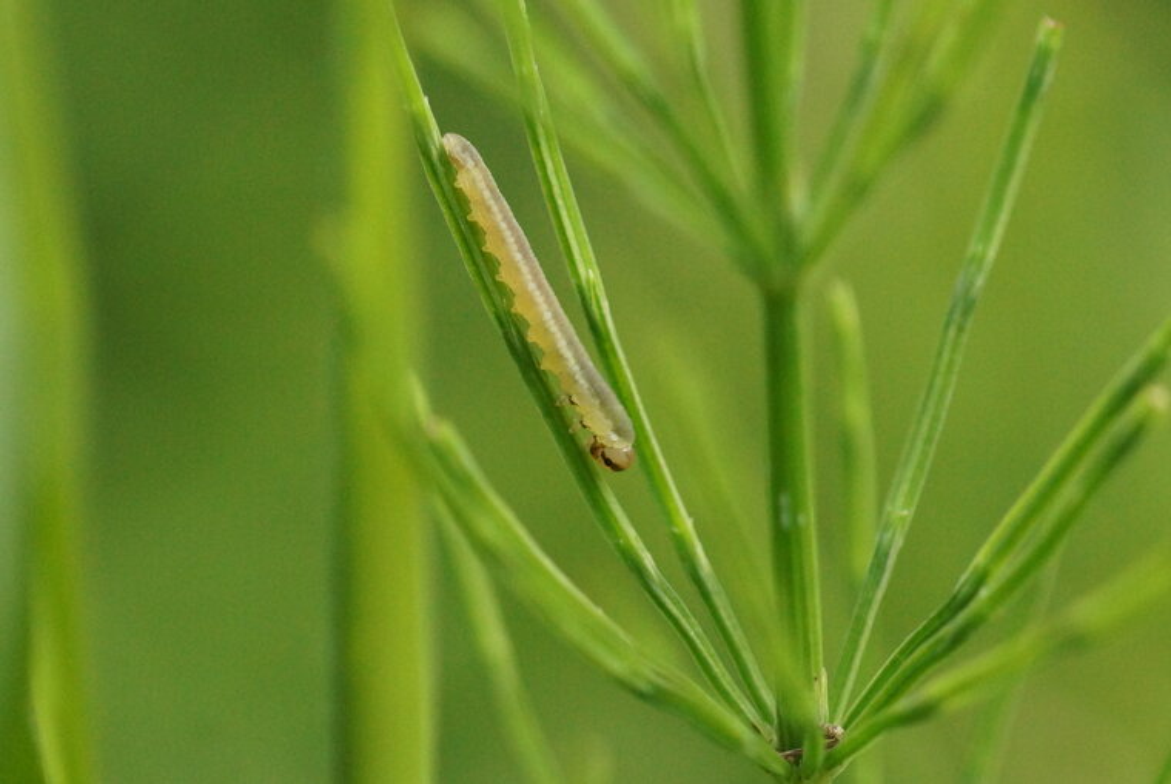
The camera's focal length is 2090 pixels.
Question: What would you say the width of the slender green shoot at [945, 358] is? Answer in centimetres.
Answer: ~0.1 centimetres

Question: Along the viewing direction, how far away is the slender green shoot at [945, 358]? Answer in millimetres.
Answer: ~84 millimetres

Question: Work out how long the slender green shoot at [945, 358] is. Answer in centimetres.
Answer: ~2.9 centimetres

